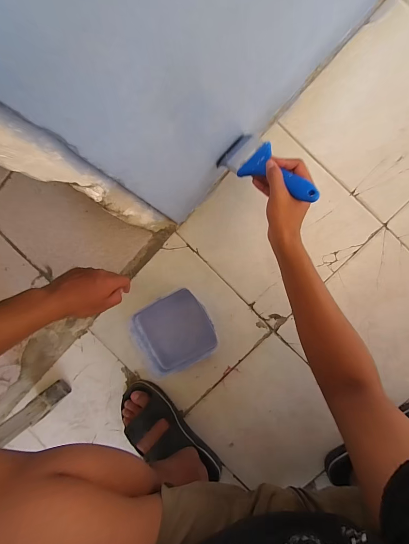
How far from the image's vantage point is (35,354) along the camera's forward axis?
2.172ft

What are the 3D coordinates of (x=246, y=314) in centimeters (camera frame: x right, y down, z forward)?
(9.3, 9.4, 57.2)

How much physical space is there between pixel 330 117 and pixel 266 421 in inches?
25.11

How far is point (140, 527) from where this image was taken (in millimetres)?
236

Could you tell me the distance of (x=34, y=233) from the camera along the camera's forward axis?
2.177 ft

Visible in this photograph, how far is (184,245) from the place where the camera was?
0.602 m

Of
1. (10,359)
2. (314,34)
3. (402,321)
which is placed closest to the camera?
(314,34)

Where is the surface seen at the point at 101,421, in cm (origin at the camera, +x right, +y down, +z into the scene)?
(-24.1, 35.6, 63.3)

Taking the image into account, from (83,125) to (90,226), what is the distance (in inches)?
15.63

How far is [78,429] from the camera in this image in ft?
2.114

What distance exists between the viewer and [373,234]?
1.738ft

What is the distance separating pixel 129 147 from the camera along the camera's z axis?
0.322m

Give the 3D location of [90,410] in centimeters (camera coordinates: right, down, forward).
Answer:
(-26.8, 33.5, 64.6)

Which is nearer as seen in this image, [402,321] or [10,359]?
[402,321]

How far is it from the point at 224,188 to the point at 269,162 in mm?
154

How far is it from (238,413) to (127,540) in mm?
388

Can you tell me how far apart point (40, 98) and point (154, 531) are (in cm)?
37.9

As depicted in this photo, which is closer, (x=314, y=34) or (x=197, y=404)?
(x=314, y=34)

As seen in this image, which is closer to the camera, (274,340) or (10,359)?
(274,340)

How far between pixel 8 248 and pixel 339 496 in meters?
0.809

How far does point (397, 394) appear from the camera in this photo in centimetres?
50.7

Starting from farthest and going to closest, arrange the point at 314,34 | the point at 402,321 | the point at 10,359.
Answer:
the point at 10,359
the point at 402,321
the point at 314,34

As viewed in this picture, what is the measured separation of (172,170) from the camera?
437 millimetres
